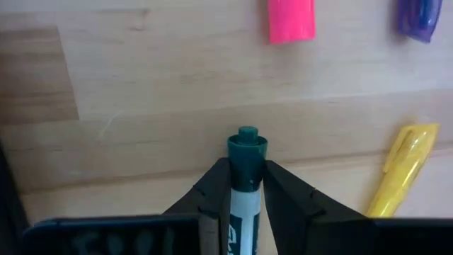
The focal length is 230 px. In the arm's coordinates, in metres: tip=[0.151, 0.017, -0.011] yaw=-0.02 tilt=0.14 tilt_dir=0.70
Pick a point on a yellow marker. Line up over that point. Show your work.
Yellow marker: pixel (400, 166)
Spot straight below the gripper: (249, 169)
Error right in the picture ≈ 0.068 m
Error up in the picture ≈ 0.002 m
Picture right, in the arm's axes = (cos(yaw), sin(yaw)) = (cos(-0.02), sin(-0.02)) = (1.000, -0.020)
Picture up, in the arm's axes = (-sin(yaw), cos(yaw)) = (0.020, 1.000)
Move = error right × picture right + error up × picture up = 0.068 × (1.000, -0.020) + 0.002 × (0.020, 1.000) = (0.068, 0.001) m
New position = tip + move = (0.151, 0.017) + (0.068, 0.001) = (0.219, 0.018) m
Distance to move = √(0.068² + 0.001²) = 0.068 m
Lined up before moving (within 0.02 m)? 0.068 ≥ 0.02, so no
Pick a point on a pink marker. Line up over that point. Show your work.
Pink marker: pixel (290, 20)
Spot straight below the gripper: (249, 169)
Error right in the picture ≈ 0.011 m
Error up in the picture ≈ 0.063 m
Picture right, in the arm's axes = (cos(yaw), sin(yaw)) = (cos(-0.02), sin(-0.02)) = (1.000, -0.020)
Picture up, in the arm's axes = (-sin(yaw), cos(yaw)) = (0.020, 1.000)
Move = error right × picture right + error up × picture up = 0.011 × (1.000, -0.020) + 0.063 × (0.020, 1.000) = (0.012, 0.063) m
New position = tip + move = (0.151, 0.017) + (0.012, 0.063) = (0.163, 0.080) m
Distance to move = √(0.012² + 0.063²) = 0.064 m
Lined up before moving (within 0.02 m)? 0.064 ≥ 0.02, so no
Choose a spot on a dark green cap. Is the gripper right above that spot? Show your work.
Dark green cap: pixel (246, 145)
Spot straight below the gripper: (249, 169)
Error right in the picture ≈ -0.004 m
Error up in the picture ≈ 0.017 m
Picture right, in the arm's axes = (cos(yaw), sin(yaw)) = (cos(-0.02), sin(-0.02)) = (1.000, -0.020)
Picture up, in the arm's axes = (-sin(yaw), cos(yaw)) = (0.020, 1.000)
Move = error right × picture right + error up × picture up = -0.004 × (1.000, -0.020) + 0.017 × (0.020, 1.000) = (-0.004, 0.017) m
New position = tip + move = (0.151, 0.017) + (-0.004, 0.017) = (0.147, 0.034) m
Distance to move = √((-0.004)² + 0.017²) = 0.017 m
Lined up (within 0.02 m)? 0.017 < 0.02, so yes
